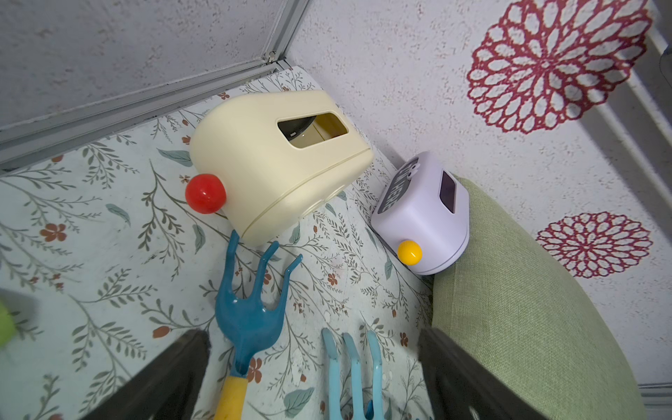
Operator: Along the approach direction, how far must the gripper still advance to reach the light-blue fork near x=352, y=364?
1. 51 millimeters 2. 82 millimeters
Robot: 2
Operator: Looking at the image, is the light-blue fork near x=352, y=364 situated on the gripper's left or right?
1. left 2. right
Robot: 2
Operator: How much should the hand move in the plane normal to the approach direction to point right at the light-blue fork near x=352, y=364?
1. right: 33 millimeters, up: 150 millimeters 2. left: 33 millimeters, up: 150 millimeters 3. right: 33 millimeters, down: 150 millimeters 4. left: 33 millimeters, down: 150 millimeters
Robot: 3
